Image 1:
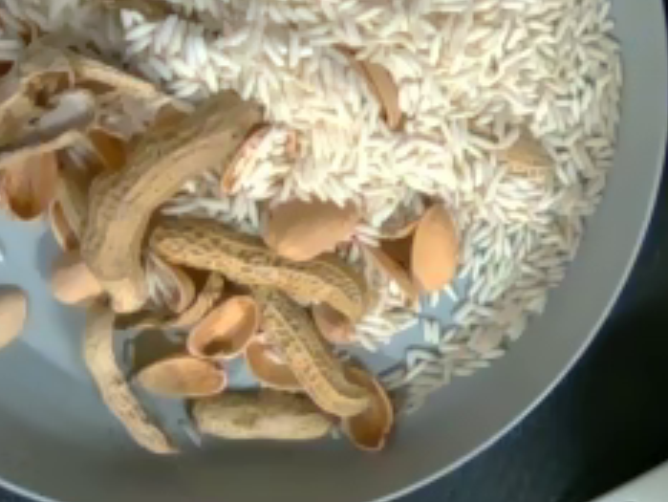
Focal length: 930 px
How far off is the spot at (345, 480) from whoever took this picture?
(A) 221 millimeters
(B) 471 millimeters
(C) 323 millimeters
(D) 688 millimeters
(A) 221 millimeters
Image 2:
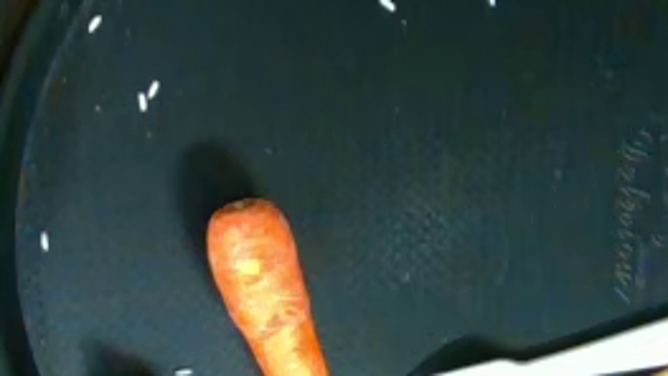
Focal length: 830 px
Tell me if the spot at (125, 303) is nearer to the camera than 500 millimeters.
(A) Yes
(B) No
(A) Yes
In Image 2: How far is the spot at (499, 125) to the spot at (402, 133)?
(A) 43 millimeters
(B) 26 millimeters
(A) 43 millimeters
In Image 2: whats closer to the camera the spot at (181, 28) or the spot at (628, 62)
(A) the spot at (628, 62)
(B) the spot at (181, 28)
(B) the spot at (181, 28)
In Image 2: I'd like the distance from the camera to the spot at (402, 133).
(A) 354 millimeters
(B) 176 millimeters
(A) 354 millimeters
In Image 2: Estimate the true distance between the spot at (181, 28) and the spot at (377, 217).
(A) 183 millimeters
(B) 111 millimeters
(B) 111 millimeters
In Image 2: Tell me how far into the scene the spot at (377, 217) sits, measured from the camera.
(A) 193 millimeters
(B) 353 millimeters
(B) 353 millimeters
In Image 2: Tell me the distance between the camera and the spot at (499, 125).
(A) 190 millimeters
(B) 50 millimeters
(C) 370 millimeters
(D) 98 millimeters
(C) 370 millimeters
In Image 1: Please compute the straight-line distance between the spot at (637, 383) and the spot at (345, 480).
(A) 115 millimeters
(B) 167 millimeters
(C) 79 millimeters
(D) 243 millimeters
(C) 79 millimeters
